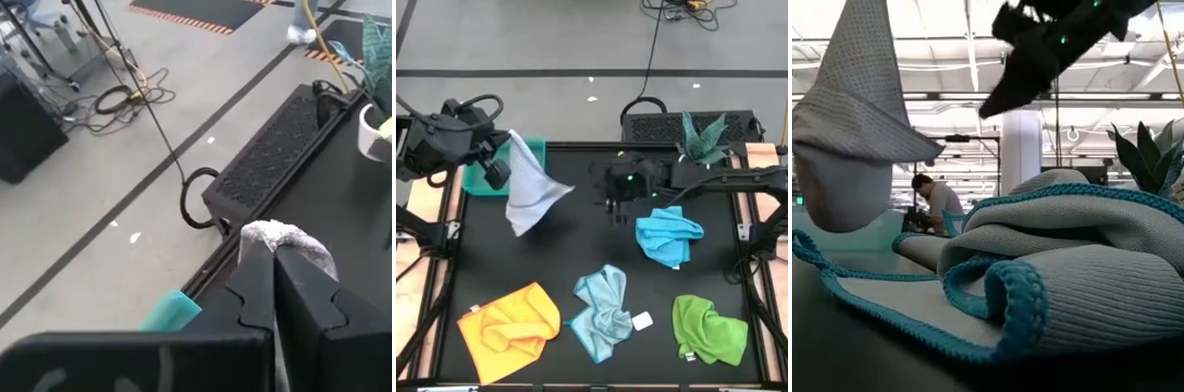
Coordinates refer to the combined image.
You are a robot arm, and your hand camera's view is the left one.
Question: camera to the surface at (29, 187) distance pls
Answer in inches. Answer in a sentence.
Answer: In this image, the depth of the surface at (29, 187) is roughly 92 in.

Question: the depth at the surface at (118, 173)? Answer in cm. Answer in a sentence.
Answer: The estimated depth of the surface at (118, 173) from the camera is 218 cm.

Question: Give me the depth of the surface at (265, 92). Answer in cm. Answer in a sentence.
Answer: The distance between the lens and the surface at (265, 92) is 226 cm.

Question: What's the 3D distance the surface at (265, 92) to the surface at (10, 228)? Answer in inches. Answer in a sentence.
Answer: The surface at (265, 92) and the surface at (10, 228) sit about 68 in from each other.

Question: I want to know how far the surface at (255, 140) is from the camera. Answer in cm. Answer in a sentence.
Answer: Relative to the camera, the surface at (255, 140) sits at a depth of 118 cm.

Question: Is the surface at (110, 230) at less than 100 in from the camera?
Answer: yes

